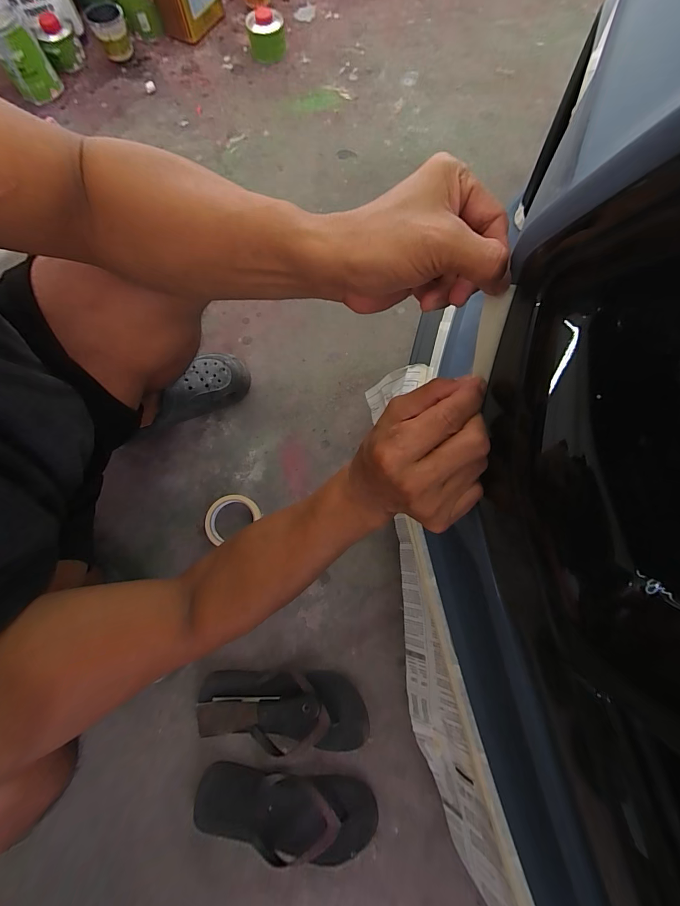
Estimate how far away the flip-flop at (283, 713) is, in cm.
56.6
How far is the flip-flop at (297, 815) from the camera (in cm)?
53.7
